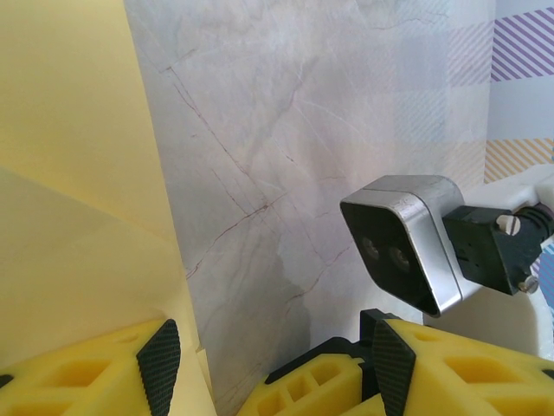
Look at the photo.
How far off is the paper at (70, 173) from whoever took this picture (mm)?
76 mm

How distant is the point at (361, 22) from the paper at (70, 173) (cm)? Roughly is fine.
16 cm

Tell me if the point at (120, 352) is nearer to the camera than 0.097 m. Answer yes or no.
yes

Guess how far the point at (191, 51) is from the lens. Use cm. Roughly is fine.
10 cm

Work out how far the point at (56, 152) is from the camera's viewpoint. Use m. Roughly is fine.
0.07 m

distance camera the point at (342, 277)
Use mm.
182 mm

